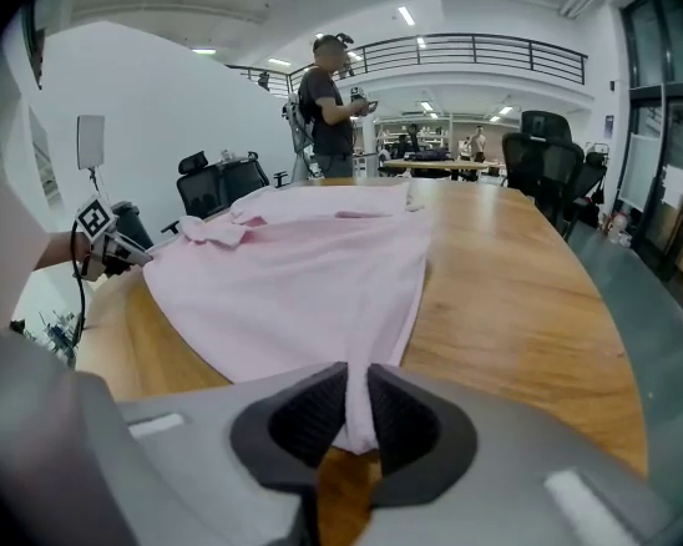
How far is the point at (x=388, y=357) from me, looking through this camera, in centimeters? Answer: About 12.2 centimeters.
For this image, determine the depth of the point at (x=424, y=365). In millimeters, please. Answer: About 116 millimeters.
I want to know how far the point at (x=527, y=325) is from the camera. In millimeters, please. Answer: About 116 millimeters.
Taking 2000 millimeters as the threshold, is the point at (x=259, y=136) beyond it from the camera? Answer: Yes.
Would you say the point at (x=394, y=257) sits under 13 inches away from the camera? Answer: Yes.
